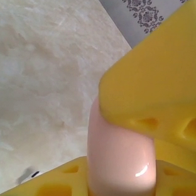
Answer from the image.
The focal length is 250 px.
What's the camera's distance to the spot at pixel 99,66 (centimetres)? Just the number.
49.0
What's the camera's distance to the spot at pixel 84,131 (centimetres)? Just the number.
35.8
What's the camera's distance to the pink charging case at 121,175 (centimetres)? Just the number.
6.5
